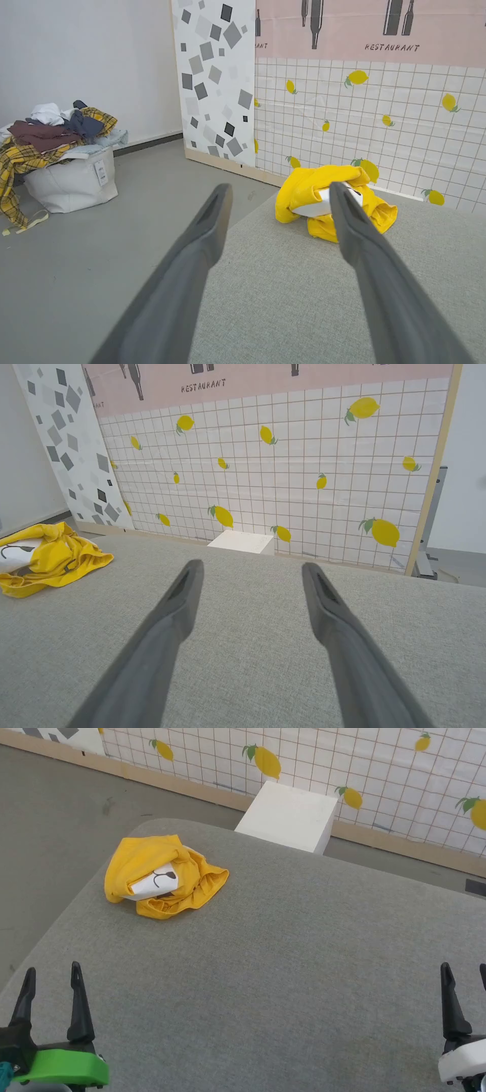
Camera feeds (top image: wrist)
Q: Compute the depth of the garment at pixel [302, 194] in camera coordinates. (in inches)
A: 13.5 inches or so.
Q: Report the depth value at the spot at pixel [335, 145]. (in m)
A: I'd say 1.006 meters.
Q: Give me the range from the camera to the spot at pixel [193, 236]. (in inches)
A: About 3.3 inches from the camera.
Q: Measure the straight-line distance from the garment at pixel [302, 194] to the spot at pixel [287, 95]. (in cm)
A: Roughly 82.3 centimeters.
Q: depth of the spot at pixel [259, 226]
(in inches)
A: Depth: 16.3 inches.
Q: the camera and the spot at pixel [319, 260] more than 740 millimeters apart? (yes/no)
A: no
